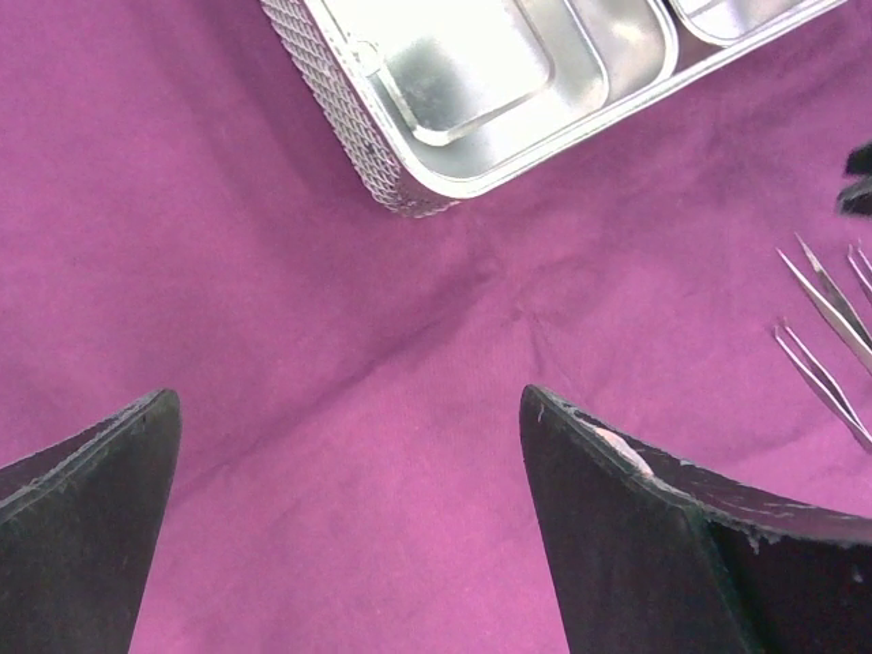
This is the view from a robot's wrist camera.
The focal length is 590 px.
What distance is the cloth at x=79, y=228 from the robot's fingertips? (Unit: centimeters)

roughly 18.3 cm

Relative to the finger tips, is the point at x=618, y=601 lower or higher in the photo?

lower

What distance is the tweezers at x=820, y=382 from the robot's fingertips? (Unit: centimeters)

roughly 33.5 cm

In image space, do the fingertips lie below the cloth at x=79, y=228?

yes

